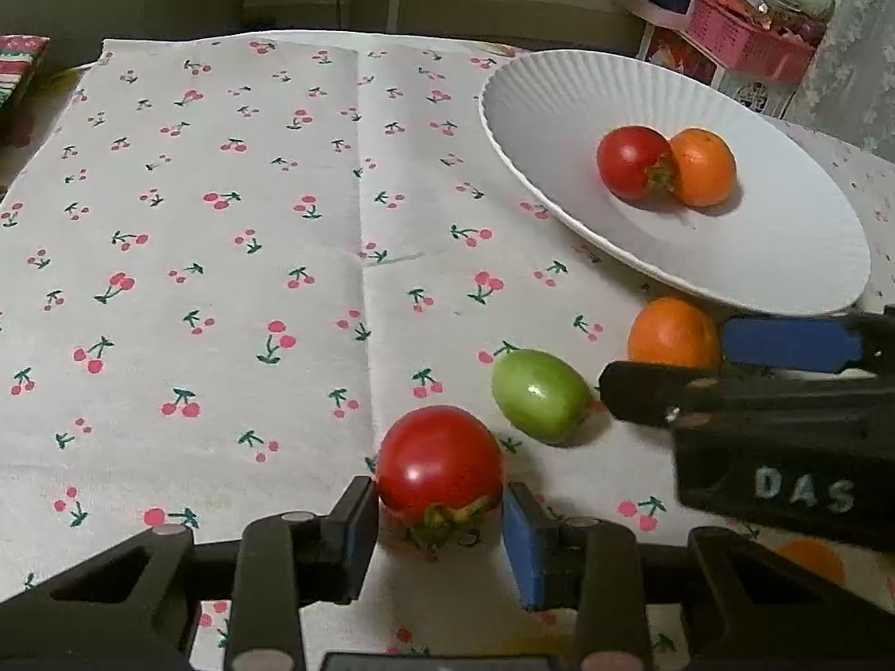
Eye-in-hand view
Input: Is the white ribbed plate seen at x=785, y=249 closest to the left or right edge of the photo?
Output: Right.
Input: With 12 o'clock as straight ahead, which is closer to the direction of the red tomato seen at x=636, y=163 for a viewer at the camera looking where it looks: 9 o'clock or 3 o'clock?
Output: 3 o'clock.
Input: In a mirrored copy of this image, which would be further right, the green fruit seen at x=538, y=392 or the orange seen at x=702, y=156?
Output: The green fruit.
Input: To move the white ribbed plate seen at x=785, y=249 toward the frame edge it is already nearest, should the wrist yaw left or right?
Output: Left.
